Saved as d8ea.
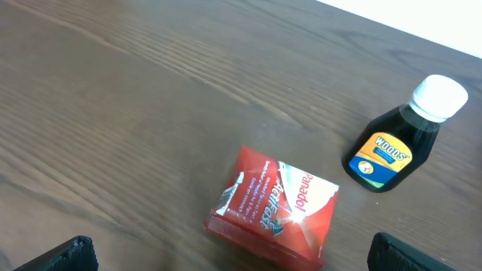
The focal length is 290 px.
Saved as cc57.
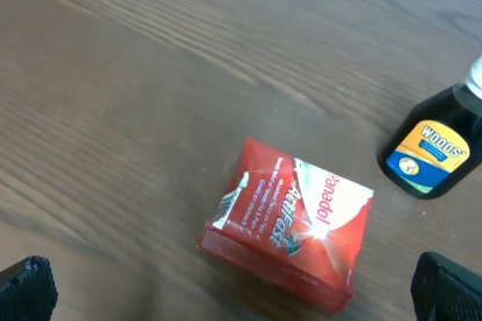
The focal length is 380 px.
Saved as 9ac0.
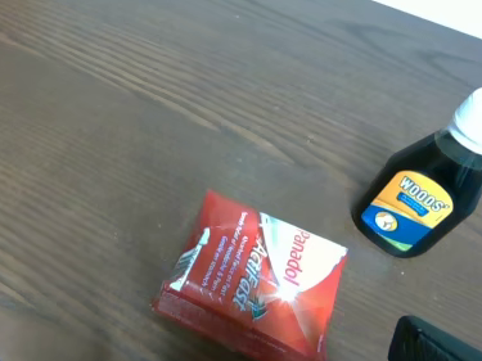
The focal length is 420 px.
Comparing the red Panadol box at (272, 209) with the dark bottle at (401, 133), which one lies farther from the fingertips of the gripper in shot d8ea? The dark bottle.
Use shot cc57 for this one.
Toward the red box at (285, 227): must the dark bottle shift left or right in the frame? Left.
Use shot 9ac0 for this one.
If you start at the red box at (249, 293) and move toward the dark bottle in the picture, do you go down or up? Up.
